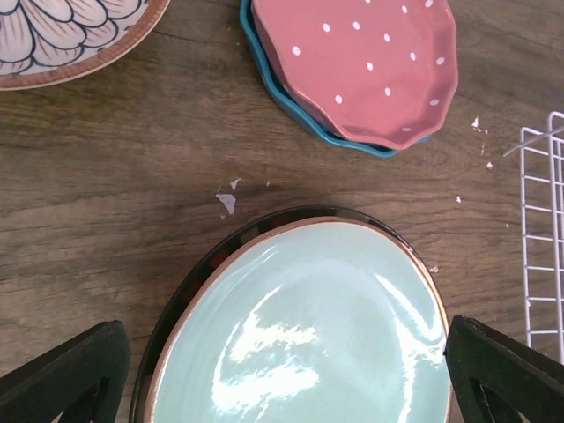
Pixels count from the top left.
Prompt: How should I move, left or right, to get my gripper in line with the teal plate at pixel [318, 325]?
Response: With respect to the fingers, the teal plate at pixel [318, 325] is located on the right.

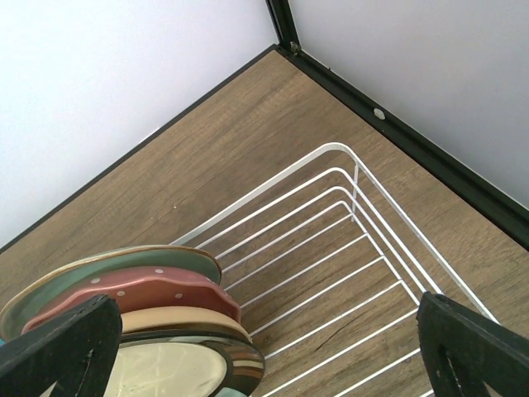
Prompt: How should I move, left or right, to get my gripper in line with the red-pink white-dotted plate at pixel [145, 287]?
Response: With respect to the fingers, the red-pink white-dotted plate at pixel [145, 287] is located on the left.

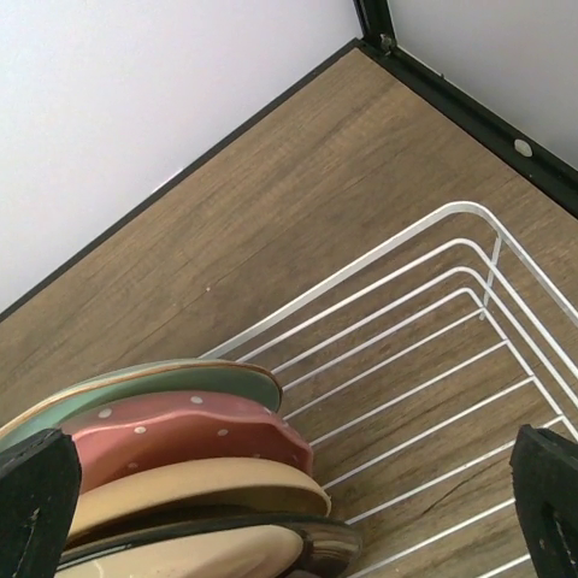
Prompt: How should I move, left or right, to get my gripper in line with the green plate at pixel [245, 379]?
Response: With respect to the fingers, the green plate at pixel [245, 379] is located on the left.

